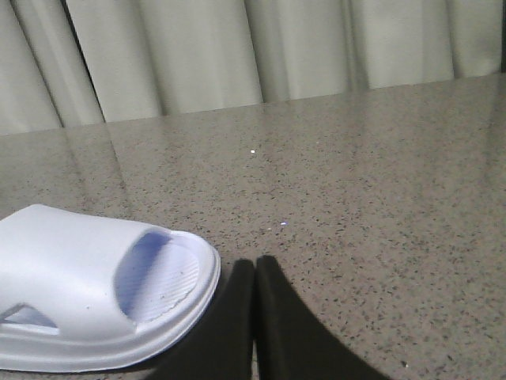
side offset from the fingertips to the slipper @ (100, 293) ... 7 cm left
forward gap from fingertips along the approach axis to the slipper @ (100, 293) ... 6 cm
